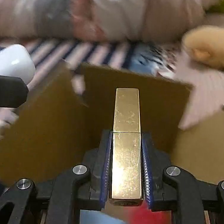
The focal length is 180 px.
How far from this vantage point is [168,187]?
7.4 cm

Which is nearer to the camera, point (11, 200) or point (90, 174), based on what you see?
point (11, 200)

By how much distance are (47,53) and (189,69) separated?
1.489ft

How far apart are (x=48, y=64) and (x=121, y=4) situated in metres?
0.287

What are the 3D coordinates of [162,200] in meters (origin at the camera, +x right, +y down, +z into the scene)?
(0.020, 0.038, 0.069)

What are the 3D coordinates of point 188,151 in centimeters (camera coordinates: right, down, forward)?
(8.0, 4.3, 17.9)

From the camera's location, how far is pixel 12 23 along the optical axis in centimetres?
56.9

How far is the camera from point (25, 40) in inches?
25.31

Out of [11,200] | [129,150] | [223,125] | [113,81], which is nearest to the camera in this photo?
[11,200]

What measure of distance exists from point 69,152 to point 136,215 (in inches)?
5.03

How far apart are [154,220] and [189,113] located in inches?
8.24

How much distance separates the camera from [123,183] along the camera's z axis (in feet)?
0.301

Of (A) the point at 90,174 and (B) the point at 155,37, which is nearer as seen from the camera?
(A) the point at 90,174

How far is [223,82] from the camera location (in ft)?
1.036

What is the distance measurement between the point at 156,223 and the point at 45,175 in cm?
13.1

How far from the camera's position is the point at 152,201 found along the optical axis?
0.228ft

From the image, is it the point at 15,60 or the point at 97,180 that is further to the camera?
the point at 15,60

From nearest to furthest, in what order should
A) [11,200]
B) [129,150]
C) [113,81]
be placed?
[11,200]
[129,150]
[113,81]

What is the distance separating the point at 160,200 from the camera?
0.069 meters

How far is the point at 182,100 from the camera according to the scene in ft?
0.611

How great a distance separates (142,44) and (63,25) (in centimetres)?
29.8

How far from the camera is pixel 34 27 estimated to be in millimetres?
588

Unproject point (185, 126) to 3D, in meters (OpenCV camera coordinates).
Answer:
(0.088, 0.019, 0.207)
